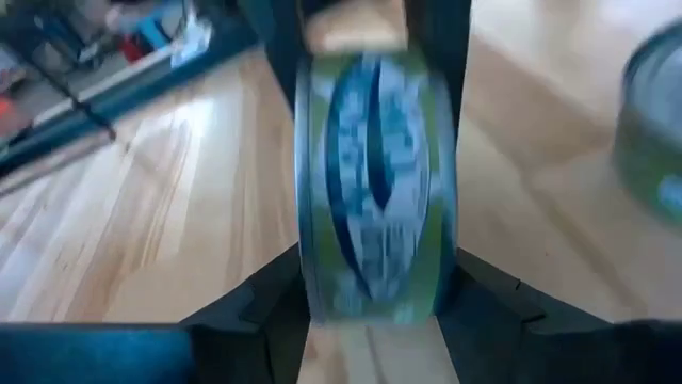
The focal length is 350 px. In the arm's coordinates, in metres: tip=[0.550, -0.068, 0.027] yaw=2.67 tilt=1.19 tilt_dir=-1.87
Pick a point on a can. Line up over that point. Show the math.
Can: pixel (375, 128)
Where the gripper would land: (375, 255)
Offset right in the picture ~ 0.016 m
Offset up in the picture ~ -0.003 m
Picture right, in the arm's axes = (cos(yaw), sin(yaw)) = (cos(2.67), sin(2.67)) = (-0.891, 0.454)
Picture up, in the arm's axes = (-sin(yaw), cos(yaw)) = (-0.454, -0.891)
Move = offset right * picture right + offset up * picture up = 0.016 * (-0.891, 0.454) + (-0.003) * (-0.454, -0.891) = (-0.013, 0.010) m
Target = tip + move = (0.550, -0.068) + (-0.013, 0.010) = (0.537, -0.058) m
Length of the move = sqrt((-0.013)**2 + 0.010**2) = 0.016 m
Lined up to begin with (within 0.02 m)? 0.016 < 0.02, so yes
